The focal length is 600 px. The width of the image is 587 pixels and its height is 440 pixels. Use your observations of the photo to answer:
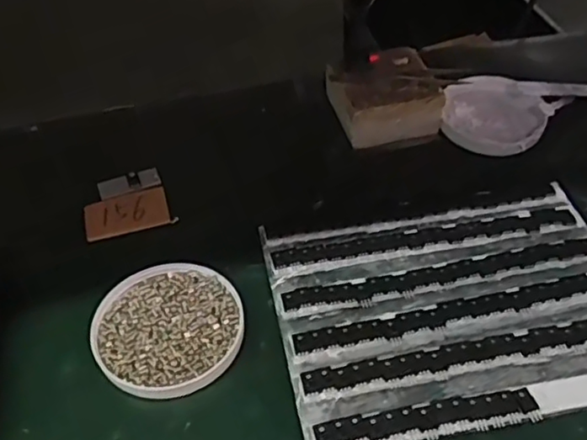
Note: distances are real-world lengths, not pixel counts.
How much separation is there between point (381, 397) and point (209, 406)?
0.107 m

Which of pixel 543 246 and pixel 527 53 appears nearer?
pixel 543 246

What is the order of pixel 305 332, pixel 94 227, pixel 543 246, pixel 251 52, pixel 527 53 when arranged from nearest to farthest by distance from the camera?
pixel 305 332 < pixel 543 246 < pixel 94 227 < pixel 527 53 < pixel 251 52

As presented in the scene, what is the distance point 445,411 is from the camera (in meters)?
0.352

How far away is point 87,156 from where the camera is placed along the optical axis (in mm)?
545

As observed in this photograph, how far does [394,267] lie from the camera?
441 mm

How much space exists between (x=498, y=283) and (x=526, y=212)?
0.255 ft

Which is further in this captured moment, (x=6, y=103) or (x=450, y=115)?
(x=6, y=103)

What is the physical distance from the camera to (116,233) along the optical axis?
482 mm

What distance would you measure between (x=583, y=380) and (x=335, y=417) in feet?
0.502

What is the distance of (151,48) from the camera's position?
1.984 metres

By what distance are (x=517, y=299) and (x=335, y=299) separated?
125mm

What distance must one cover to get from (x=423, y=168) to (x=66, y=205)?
11.91 inches

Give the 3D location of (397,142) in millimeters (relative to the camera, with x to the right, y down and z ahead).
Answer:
(96, -71, 548)

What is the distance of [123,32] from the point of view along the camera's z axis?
6.844 feet

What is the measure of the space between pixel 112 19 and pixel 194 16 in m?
0.318

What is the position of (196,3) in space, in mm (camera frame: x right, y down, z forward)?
(-346, -775, 2187)

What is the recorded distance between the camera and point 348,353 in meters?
0.385

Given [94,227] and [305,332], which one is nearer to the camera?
[305,332]

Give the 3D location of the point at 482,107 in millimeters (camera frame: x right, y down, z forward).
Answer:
(181, -108, 572)

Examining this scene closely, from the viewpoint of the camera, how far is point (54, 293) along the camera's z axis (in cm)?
44.3

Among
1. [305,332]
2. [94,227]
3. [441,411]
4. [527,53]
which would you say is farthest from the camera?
[527,53]

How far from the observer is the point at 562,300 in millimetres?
402
